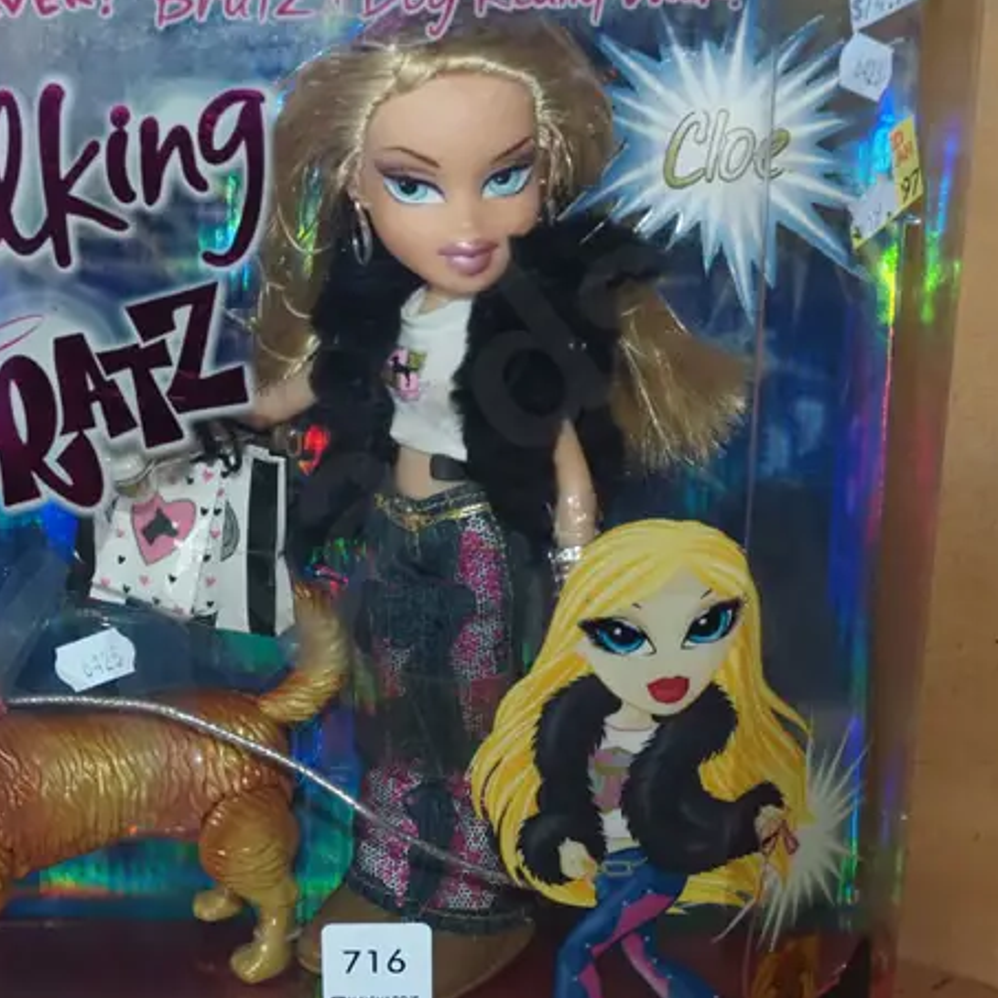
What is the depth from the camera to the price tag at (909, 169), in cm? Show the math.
Edges: (900, 120), (911, 209)
Real size parallel to the image plane ≈ 2.1 cm
Apparent size = √((911 − 900)² + (209 − 120)²) = 90 px
Focal length ≈ 2090 px
Depth = focal length × real size / apparent size = 2090 × 2.1 / 90 = 48.8 cm
